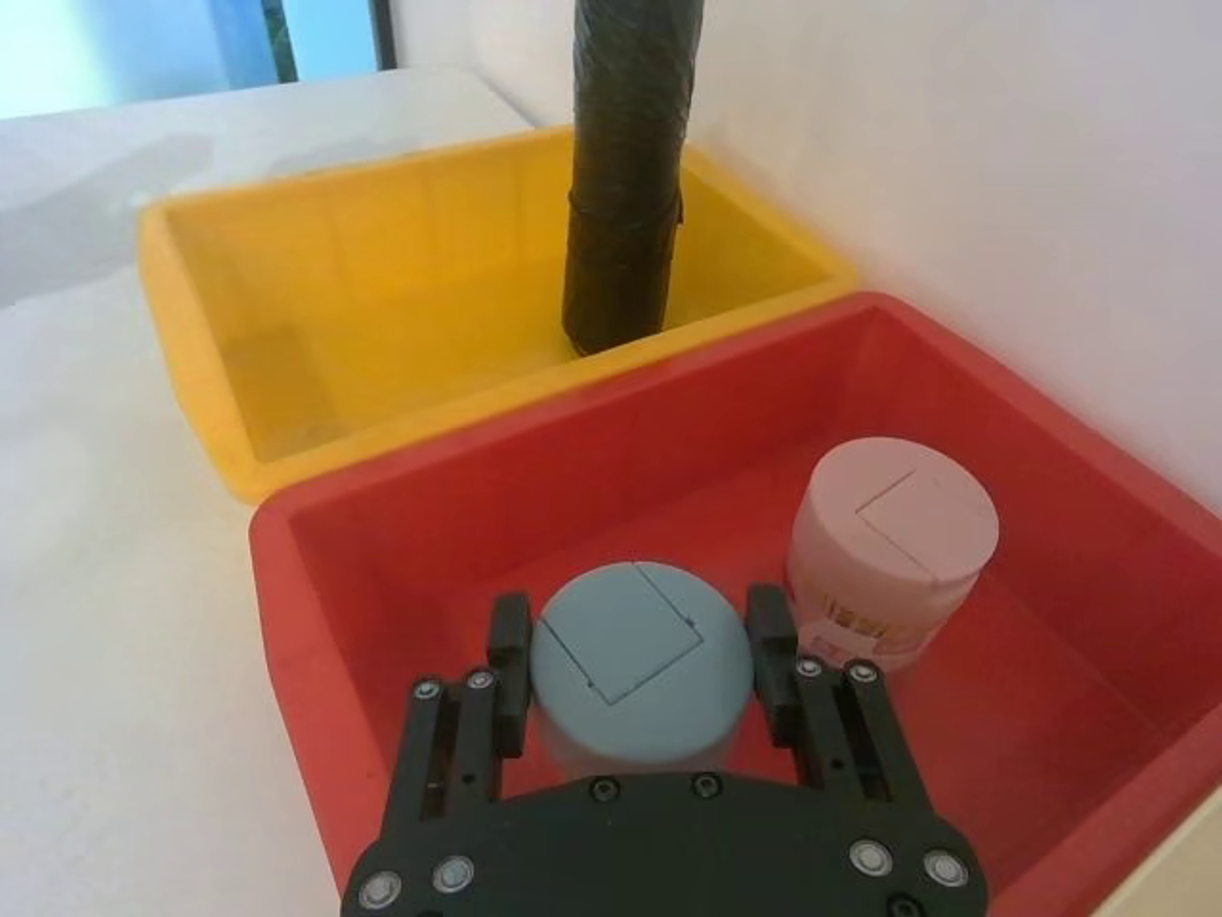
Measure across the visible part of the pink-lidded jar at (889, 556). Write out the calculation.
True span ≈ 4.5 cm
Opposite edges: (795, 522), (973, 587)
Span in the image = √((973 - 795)² + (587 - 522)²) = 189 px
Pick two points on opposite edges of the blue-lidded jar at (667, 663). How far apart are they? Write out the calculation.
True span ≈ 4.7 cm
Opposite edges: (531, 663), (751, 663)
Span in the image = 751 - 531 = 220 px
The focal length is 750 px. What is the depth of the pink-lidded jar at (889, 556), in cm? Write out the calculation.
Distance = focal length · true span / span in the image = 750 · 4.5 / 189 = 17.9 cm
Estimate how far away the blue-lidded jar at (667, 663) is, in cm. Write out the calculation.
Distance = focal length · true span / span in the image = 750 · 4.7 / 220 = 16.0 cm
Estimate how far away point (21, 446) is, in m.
0.30
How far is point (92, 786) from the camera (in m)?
0.21
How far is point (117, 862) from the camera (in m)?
0.20
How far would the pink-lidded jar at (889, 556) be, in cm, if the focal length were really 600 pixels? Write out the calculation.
Distance = focal length · true span / span in the image = 600 · 4.5 / 189 = 14.3 cm
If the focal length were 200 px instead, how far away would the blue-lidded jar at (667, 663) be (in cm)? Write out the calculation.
Distance = focal length · true span / span in the image = 200 · 4.7 / 220 = 4.3 cm
